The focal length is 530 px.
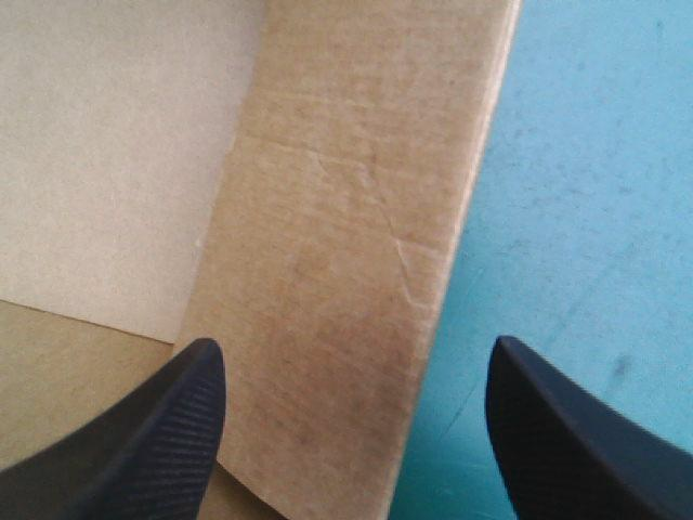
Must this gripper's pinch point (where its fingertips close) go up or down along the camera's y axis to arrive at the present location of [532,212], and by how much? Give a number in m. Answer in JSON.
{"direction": "up", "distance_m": 0.042}

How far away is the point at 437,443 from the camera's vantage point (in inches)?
9.56

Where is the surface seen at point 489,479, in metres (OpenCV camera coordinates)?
(0.065, 0.109, 0.241)

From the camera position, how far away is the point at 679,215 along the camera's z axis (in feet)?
0.740

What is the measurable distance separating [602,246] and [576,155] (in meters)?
0.040

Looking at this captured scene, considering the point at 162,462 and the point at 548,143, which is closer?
the point at 162,462

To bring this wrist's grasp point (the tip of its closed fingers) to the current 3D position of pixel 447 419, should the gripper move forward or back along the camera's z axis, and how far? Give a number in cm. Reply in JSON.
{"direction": "forward", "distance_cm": 11.9}

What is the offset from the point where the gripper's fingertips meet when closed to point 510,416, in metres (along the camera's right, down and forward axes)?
(0.031, 0.003, -0.017)

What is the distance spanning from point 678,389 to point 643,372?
0.016 meters

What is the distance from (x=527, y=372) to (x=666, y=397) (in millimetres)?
172

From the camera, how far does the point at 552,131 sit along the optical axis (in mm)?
229

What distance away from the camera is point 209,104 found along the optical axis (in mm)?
245

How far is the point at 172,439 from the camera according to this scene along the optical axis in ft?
0.300

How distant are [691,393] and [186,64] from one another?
0.263m

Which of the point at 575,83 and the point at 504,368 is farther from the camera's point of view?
the point at 575,83

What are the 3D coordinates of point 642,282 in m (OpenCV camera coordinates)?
(0.126, 0.020, 0.229)

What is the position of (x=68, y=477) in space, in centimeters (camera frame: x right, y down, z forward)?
(-3.5, 3.1, 6.9)

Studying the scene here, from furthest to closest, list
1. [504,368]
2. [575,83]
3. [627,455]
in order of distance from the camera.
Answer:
[575,83], [504,368], [627,455]

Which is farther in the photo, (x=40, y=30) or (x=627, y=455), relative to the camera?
(x=40, y=30)

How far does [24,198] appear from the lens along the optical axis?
257 mm

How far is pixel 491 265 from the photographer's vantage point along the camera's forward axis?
0.236 metres

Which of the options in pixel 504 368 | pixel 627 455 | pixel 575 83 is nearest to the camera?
pixel 627 455

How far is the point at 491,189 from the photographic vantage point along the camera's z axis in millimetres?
234

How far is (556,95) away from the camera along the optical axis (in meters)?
0.228

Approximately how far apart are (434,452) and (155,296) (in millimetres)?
147

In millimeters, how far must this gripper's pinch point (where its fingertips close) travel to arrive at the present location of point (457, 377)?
131
